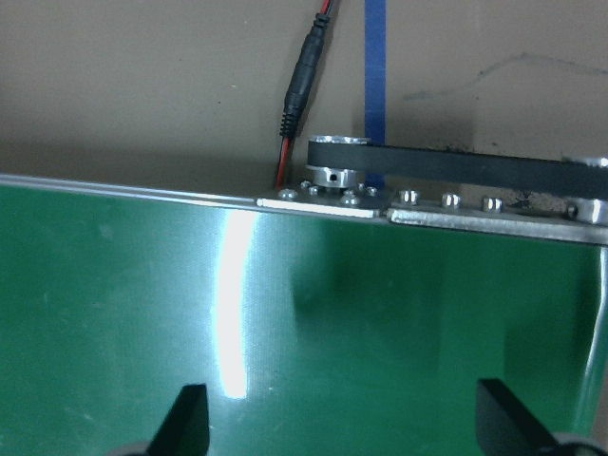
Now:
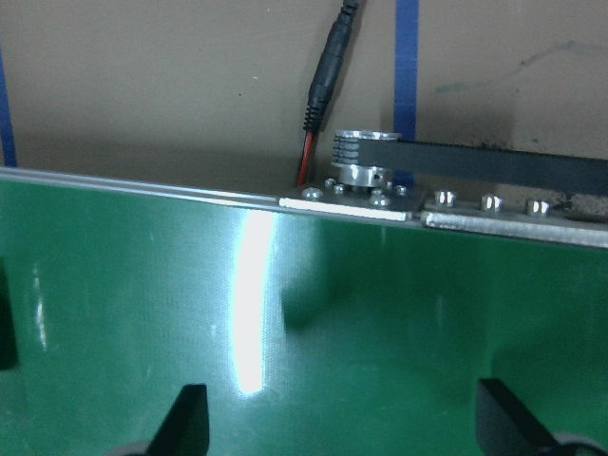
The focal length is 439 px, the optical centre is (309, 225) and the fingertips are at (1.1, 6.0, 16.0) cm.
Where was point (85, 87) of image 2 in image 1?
[67, 95]
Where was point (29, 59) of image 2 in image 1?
[13, 66]
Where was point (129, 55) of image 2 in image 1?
[111, 64]
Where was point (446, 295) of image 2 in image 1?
[418, 288]
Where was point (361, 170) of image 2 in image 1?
[334, 172]
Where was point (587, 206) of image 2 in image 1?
[543, 204]
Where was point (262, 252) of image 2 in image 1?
[243, 250]
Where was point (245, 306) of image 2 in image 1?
[229, 305]
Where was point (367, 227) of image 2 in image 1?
[339, 224]
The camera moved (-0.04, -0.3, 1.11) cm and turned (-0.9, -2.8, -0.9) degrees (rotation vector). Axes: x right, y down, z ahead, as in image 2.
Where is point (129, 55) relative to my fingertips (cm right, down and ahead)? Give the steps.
In image 1: (111, 64)
Lens distortion: small
Without the rotation = (111, 64) rotated by (0.9, 2.8, 0.9) degrees = (138, 57)
Shift in x = 138 − 129 = 9 px, too small to triangulate
Depth ≈ 23.7 cm
Right of the camera = (x − centre x) × depth ÷ focal length = (129 − 309) × 23.7 ÷ 439 = -9.7 cm
Down from the camera = (y − centre y) × depth ÷ focal length = (55 − 225) × 23.7 ÷ 439 = -9.2 cm
Offset = (right, down, depth) − fingertips = (-9.7, -9.2, 23.7) − (1.1, 6.0, 16.0) = (-10.8, -15.2, 7.7) cm
Between the fingers? no
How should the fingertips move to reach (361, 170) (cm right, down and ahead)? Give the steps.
In image 1: (334, 172)
Lens distortion: small
Without the rotation = (334, 172) rotated by (0.9, 2.8, 0.9) degrees = (357, 165)
Shift in y = 165 − 170 = -5 px, too small to triangulate
Depth ≈ 17.2 cm
Right of the camera = (x − centre x) × depth ÷ focal length = (361 − 309) × 17.2 ÷ 439 = 2.0 cm
Down from the camera = (y − centre y) × depth ÷ focal length = (170 − 225) × 17.2 ÷ 439 = -2.2 cm
Offset = (right, down, depth) − fingertips = (2.0, -2.2, 17.2) − (1.1, 6.0, 16.0) = (0.9, -8.2, 1.2) cm
Between the fingers? no
